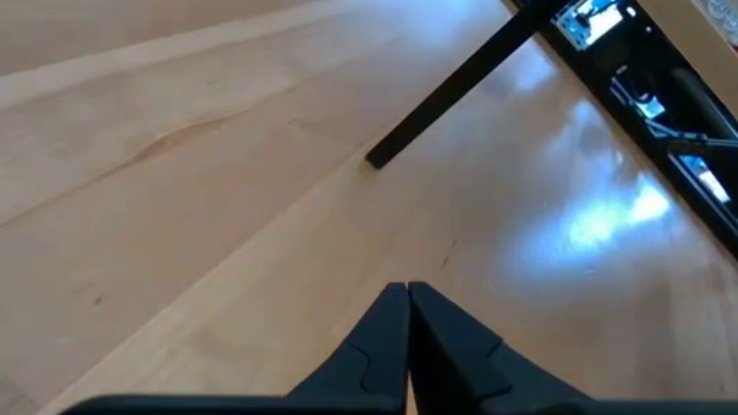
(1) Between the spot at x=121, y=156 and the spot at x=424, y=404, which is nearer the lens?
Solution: spot at x=424, y=404
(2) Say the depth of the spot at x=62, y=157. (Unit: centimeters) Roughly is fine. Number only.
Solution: 15
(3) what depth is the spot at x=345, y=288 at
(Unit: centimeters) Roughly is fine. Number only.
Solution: 19
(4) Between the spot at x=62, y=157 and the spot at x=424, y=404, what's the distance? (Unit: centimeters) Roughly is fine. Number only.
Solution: 14
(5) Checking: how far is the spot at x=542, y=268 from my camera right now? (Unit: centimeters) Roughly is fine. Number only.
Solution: 31
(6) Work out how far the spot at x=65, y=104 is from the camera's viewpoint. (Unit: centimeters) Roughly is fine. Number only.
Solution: 16
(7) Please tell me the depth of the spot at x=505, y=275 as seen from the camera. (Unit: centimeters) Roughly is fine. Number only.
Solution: 28
